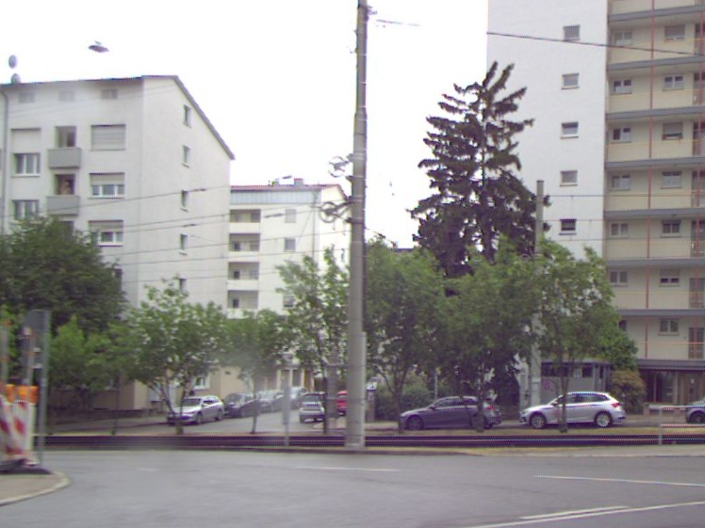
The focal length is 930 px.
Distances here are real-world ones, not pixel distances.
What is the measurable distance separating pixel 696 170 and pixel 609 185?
5017mm

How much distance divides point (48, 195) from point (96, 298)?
9933mm

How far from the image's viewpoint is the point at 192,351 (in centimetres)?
3653

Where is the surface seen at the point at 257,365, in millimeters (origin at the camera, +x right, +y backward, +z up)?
(-3696, -36750, -3903)

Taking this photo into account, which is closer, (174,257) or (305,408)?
(305,408)

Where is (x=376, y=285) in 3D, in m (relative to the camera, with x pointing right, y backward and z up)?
(0.90, -33.30, -0.78)

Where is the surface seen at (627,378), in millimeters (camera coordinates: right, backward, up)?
(13732, -45286, -5512)

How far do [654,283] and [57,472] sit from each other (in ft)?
148

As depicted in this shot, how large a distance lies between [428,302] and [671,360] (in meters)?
23.3

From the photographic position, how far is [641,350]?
174ft

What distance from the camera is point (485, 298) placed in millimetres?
33110

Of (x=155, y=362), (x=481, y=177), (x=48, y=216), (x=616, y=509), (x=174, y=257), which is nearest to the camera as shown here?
(x=616, y=509)

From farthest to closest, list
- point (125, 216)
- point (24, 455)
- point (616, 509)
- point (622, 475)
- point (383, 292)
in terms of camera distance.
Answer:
point (125, 216) > point (383, 292) > point (24, 455) > point (622, 475) > point (616, 509)

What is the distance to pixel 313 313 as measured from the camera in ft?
114

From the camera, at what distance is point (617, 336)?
49.1 meters

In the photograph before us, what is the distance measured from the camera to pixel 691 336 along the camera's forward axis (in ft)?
172

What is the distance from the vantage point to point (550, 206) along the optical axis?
180 feet

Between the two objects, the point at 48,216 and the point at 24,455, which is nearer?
the point at 24,455

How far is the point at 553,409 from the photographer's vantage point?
37.2m

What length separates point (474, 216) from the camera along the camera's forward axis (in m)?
47.6

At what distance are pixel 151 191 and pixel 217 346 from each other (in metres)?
23.9

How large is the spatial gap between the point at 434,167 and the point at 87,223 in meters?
22.1

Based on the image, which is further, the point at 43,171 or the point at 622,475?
the point at 43,171
